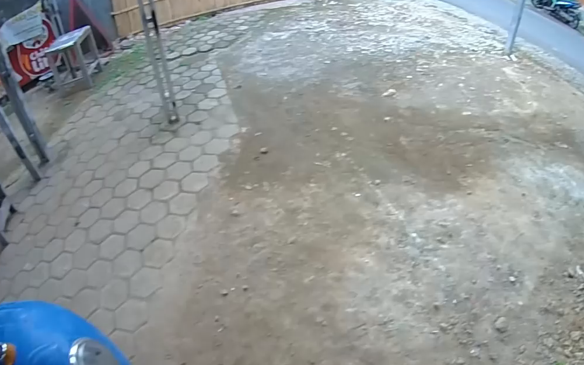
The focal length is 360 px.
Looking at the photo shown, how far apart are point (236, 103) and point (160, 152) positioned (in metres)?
0.79

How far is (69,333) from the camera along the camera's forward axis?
3.320 feet

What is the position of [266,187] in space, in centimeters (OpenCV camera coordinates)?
(-16.7, 2.9, 233.3)

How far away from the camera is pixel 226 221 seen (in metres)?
2.13

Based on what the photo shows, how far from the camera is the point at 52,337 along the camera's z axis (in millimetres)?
941

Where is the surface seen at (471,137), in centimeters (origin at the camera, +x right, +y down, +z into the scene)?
(141.7, -40.7, 261.8)

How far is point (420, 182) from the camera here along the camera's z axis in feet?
7.35

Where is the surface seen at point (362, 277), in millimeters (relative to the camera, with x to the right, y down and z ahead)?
(357, 481, 1760)

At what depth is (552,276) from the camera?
1.67m

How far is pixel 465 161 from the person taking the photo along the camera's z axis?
2.37 metres

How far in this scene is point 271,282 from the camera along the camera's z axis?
1.81 metres

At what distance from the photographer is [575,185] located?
2188mm

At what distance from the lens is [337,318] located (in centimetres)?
163.4

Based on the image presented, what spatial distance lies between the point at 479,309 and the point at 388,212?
2.533 ft
